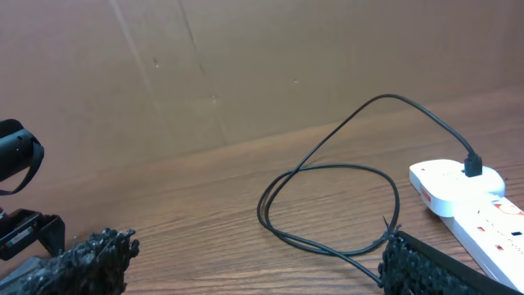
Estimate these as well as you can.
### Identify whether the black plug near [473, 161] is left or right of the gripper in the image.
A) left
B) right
B

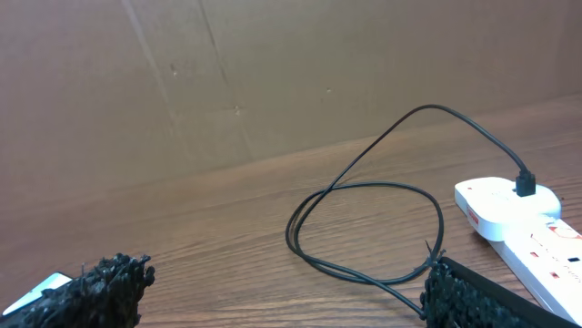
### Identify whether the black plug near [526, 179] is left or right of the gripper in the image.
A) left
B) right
B

